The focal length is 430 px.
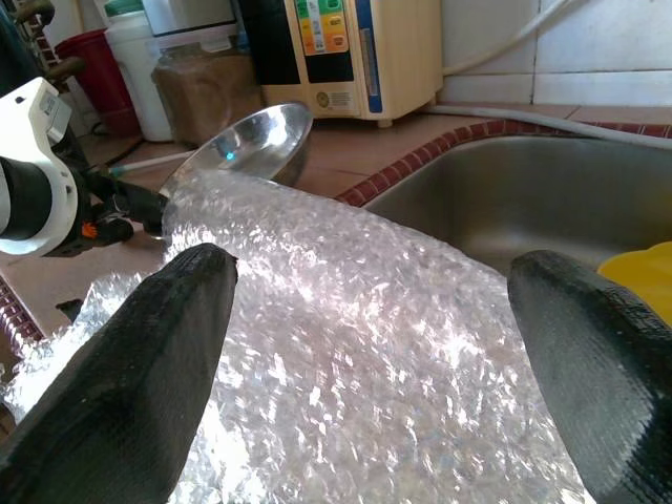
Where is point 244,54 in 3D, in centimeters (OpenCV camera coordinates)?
(-11.6, -25.1, 54.8)

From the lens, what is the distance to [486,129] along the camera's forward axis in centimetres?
47.6

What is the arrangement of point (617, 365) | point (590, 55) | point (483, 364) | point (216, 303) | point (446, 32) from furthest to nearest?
point (446, 32), point (590, 55), point (483, 364), point (216, 303), point (617, 365)

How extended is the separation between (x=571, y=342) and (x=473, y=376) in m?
0.06

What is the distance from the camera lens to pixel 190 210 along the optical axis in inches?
10.03

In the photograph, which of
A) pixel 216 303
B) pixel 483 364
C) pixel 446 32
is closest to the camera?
pixel 216 303

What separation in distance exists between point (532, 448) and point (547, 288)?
0.06 meters

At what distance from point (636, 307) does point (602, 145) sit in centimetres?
40.9

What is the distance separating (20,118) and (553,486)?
32.3 cm

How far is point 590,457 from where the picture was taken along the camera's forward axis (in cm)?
7.0

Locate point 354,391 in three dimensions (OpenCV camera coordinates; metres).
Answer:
(0.007, 0.050, 0.145)

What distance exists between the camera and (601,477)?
0.07m

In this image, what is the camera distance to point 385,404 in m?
0.14

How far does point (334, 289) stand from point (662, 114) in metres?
0.42

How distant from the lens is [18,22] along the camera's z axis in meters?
0.45

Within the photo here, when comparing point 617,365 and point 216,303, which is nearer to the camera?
point 617,365

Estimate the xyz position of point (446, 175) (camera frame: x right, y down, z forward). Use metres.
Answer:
(0.125, -0.078, 0.465)

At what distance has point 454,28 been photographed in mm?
534

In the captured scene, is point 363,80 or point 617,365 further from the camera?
point 363,80

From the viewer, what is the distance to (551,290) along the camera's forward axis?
0.08 m

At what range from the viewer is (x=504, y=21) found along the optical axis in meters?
0.49

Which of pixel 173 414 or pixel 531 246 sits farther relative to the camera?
pixel 531 246

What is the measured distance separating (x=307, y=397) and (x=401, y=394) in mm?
33
